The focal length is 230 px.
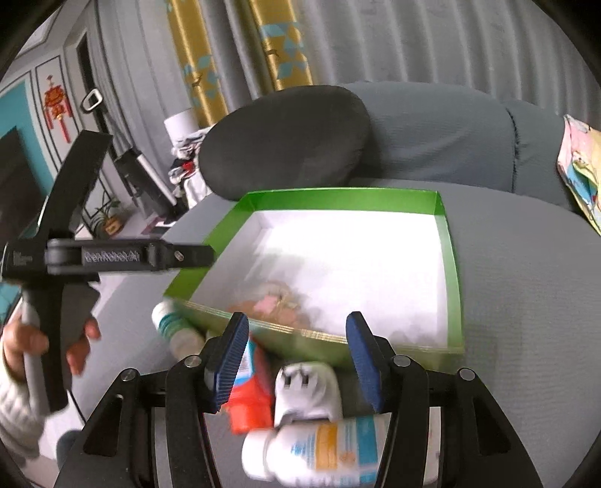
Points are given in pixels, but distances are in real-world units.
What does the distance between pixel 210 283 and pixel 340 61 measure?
2.761ft

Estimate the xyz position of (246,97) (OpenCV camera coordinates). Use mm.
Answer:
(-208, -634, 742)

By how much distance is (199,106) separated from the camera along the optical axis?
2.826 feet

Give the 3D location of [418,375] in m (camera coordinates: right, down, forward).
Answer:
(0.040, 0.039, 0.063)

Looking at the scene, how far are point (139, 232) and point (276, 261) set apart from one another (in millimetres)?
1584

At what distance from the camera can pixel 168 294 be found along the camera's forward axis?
0.21 meters

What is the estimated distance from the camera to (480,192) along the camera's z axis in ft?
1.00

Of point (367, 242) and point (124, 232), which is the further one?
point (124, 232)

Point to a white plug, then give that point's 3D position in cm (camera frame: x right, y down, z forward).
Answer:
(308, 390), at (0.7, 9.1, 14.0)

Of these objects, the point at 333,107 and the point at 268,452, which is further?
the point at 333,107

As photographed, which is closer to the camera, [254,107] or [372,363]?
[372,363]

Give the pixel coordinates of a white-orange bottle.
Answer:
(319, 452)

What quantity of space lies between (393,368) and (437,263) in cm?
20.1

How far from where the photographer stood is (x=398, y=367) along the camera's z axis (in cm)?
6.8

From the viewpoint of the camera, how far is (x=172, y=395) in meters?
0.05

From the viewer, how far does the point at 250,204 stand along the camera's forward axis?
324 mm

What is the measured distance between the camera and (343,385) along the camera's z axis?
17.0cm

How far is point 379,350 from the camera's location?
0.259ft

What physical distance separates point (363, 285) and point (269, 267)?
0.12m
